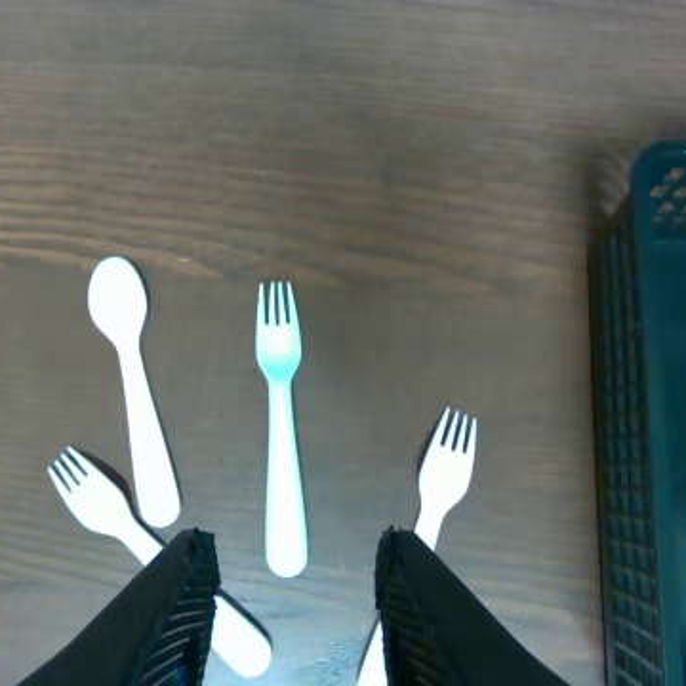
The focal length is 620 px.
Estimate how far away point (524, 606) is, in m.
0.324
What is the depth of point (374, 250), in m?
0.369
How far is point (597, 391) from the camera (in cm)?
33.7
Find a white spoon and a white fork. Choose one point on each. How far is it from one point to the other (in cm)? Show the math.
White spoon: at (117, 284), depth ≈ 36.8 cm
White fork: at (96, 502), depth ≈ 33.8 cm
Gap in the image plane ≈ 12.2 cm
Depth gap = 36.8 - 33.8 = 3.0 cm
Total distance = sqrt(gap in the image plane^2 + depth gap^2) = sqrt(12.2^2 + 3.0^2) = 12.6 cm
